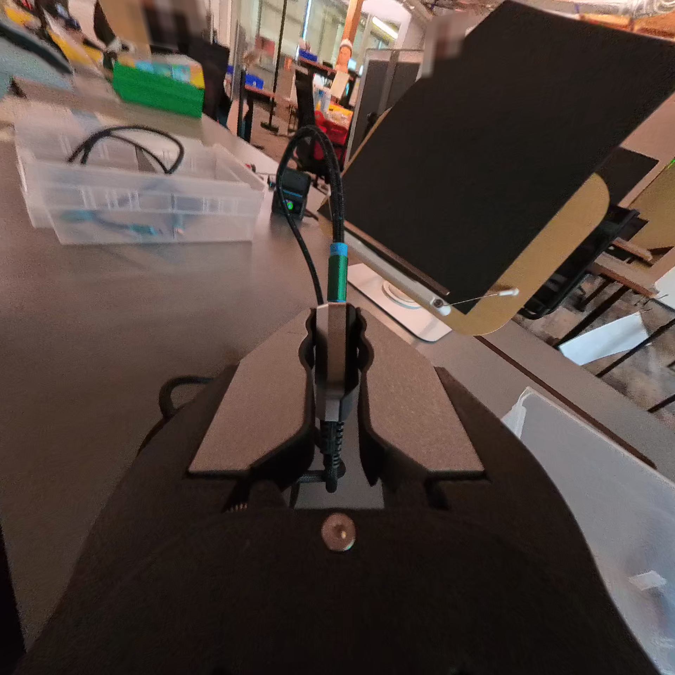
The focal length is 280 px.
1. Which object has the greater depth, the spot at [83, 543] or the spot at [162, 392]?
the spot at [162, 392]
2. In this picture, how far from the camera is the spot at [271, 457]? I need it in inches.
2.6 inches
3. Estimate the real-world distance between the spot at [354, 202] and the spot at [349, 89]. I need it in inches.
210.4 inches
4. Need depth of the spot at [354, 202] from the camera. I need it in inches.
17.4 inches
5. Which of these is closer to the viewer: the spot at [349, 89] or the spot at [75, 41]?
the spot at [75, 41]
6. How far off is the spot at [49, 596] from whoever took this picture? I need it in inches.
6.2 inches
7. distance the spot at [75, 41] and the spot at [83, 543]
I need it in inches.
67.0 inches
